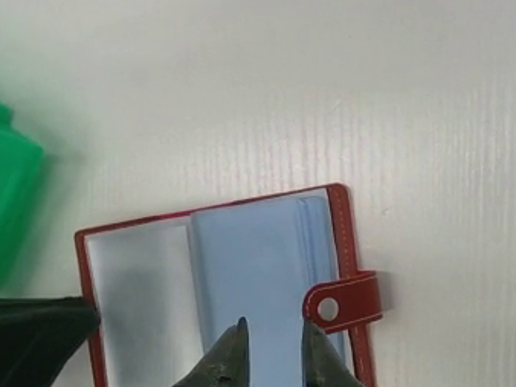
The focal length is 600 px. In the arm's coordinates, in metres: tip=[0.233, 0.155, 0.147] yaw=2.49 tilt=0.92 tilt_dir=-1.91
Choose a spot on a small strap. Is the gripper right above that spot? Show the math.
Small strap: pixel (341, 305)
Where the gripper would land: (397, 301)
Offset right in the image ~ -0.017 m
Offset up in the image ~ 0.001 m
Image right, in the arm's axes = (cos(yaw), sin(yaw)) = (cos(2.49), sin(2.49)) = (-0.795, 0.606)
Image up, in the arm's axes = (-sin(yaw), cos(yaw)) = (-0.606, -0.795)
Move = offset right * image right + offset up * image up = -0.017 * (-0.795, 0.606) + 0.001 * (-0.606, -0.795) = (0.013, -0.011) m
New position = tip + move = (0.233, 0.155) + (0.013, -0.011) = (0.246, 0.144) m
Distance to move = sqrt(0.013**2 + (-0.011)**2) = 0.017 m
Lined up (within 0.02 m)? 0.017 < 0.02, so yes
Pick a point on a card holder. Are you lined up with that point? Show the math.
Card holder: pixel (170, 279)
Where the gripper would land: (397, 301)
Offset right in the image ~ -0.121 m
Offset up in the image ~ 0.010 m
Image right, in the arm's axes = (cos(yaw), sin(yaw)) = (cos(2.49), sin(2.49)) = (-0.795, 0.606)
Image up, in the arm's axes = (-sin(yaw), cos(yaw)) = (-0.606, -0.795)
Move = offset right * image right + offset up * image up = -0.121 * (-0.795, 0.606) + 0.010 * (-0.606, -0.795) = (0.090, -0.081) m
New position = tip + move = (0.233, 0.155) + (0.090, -0.081) = (0.323, 0.074) m
Distance to move = sqrt(0.090**2 + (-0.081)**2) = 0.121 m
Lined up (within 0.02 m)? 0.121 >= 0.02, so no
